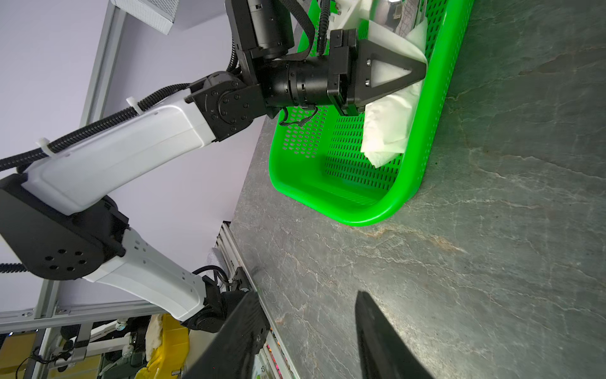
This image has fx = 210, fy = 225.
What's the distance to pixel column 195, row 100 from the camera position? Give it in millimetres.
218
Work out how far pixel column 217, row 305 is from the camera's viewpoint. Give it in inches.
16.5
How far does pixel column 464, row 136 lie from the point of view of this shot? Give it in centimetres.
24.2
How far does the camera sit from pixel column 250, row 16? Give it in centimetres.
20.3
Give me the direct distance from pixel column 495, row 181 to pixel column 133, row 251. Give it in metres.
0.449
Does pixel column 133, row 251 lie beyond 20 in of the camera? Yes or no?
no
